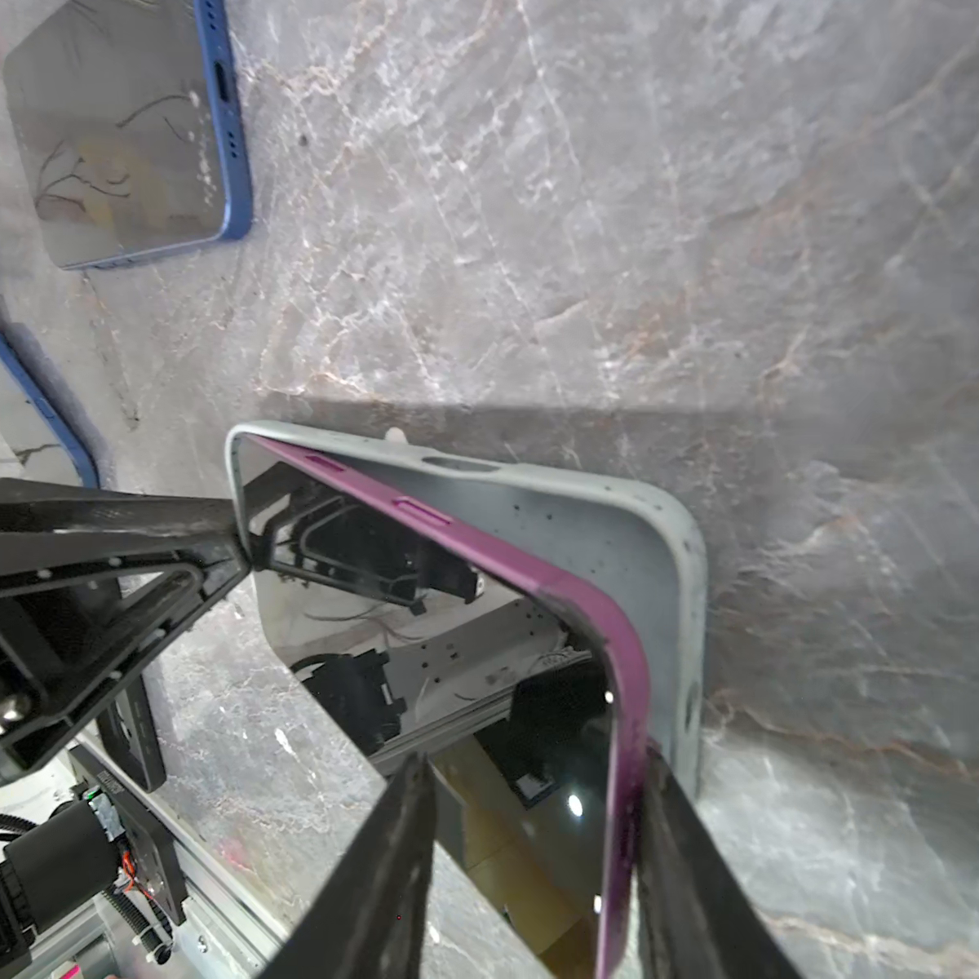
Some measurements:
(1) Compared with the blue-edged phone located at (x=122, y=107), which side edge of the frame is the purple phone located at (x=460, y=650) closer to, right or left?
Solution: right
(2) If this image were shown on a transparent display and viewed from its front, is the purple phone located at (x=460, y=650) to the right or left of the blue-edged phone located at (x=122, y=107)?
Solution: right
